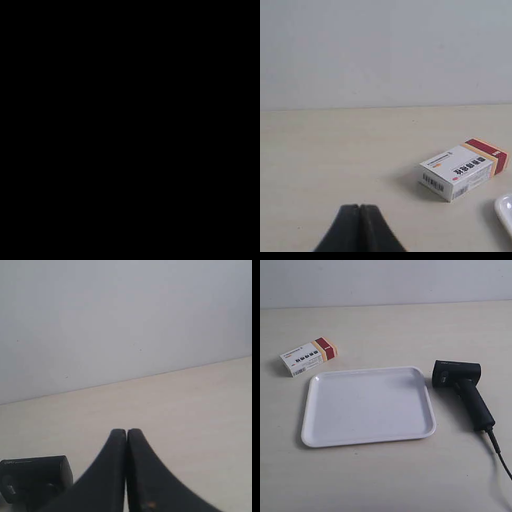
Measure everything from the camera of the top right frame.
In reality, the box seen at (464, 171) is 0.06 meters wide.
